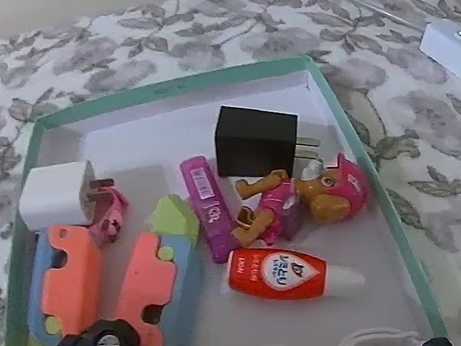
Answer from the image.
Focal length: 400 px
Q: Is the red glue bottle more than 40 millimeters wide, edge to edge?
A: No
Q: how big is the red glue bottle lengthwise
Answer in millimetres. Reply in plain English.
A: Taking its longest dimension, the red glue bottle measures about 74 millimeters.
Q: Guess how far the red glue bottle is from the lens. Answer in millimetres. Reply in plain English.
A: The camera sees the red glue bottle at a depth of 209 millimeters.
